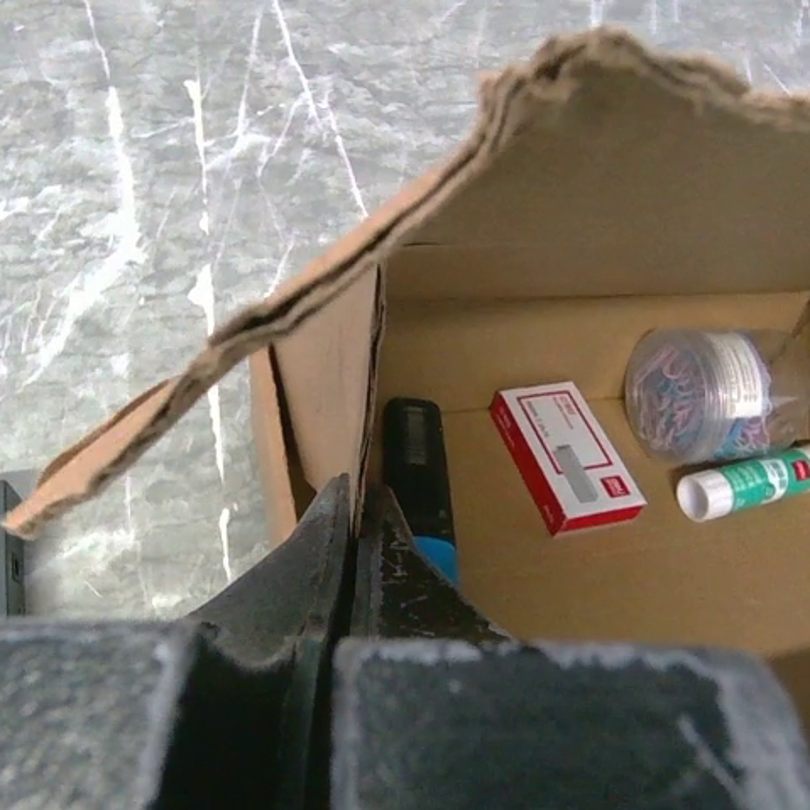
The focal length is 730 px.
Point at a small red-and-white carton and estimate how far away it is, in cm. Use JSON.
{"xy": [579, 481], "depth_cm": 29.4}
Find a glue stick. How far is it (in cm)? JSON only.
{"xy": [717, 491], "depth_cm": 29.8}
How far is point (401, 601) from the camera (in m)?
0.085
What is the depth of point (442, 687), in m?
0.032
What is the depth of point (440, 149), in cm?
39.2
